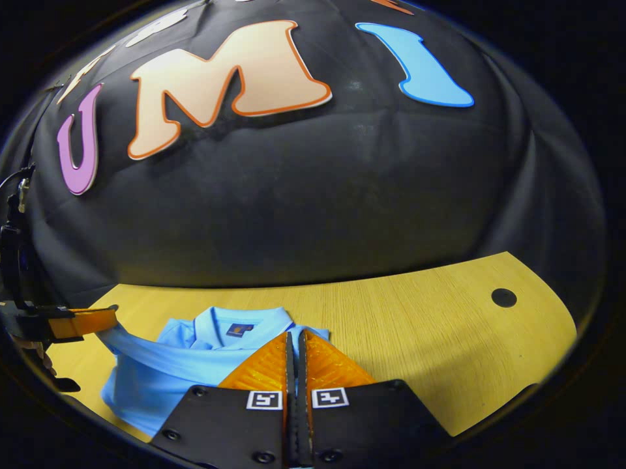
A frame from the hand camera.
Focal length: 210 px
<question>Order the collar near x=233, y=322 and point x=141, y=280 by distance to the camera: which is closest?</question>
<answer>collar near x=233, y=322</answer>
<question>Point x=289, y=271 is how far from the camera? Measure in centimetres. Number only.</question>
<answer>36.3</answer>
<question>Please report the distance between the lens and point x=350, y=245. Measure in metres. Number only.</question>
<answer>0.340</answer>
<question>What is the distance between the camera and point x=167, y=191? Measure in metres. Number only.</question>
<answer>0.284</answer>
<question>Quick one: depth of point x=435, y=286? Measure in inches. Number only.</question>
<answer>12.0</answer>
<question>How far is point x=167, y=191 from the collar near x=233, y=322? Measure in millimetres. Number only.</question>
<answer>279</answer>
